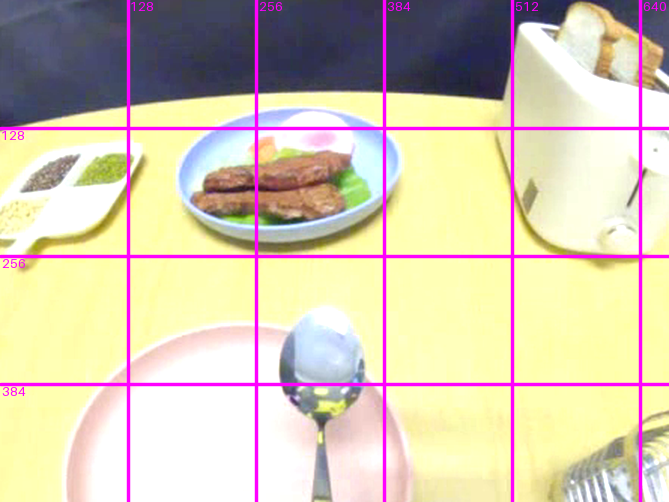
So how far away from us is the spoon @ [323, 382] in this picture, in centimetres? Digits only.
19
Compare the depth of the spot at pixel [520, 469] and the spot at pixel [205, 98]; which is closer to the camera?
spot at pixel [520, 469]
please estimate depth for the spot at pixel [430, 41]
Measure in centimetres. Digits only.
62
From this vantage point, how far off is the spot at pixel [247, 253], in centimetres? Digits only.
38
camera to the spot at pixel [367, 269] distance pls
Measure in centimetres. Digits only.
37
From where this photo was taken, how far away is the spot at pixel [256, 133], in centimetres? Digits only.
49
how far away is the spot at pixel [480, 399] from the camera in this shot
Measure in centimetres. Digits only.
28
